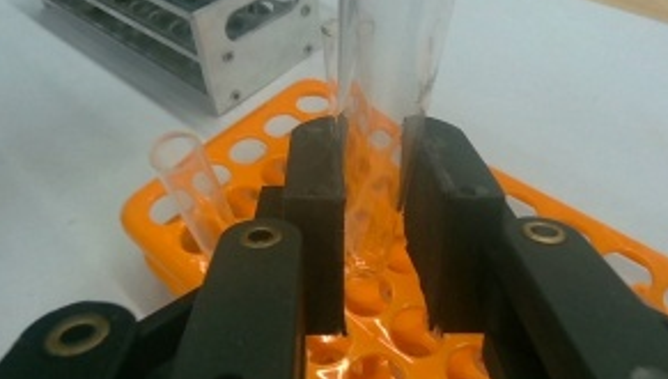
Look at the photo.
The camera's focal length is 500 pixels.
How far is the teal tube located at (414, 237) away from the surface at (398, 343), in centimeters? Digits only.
No teal tube in view.
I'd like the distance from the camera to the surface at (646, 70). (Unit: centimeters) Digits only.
33.6
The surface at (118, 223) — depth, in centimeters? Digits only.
27.1
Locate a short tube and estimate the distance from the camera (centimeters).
(189, 189), 14.5 cm
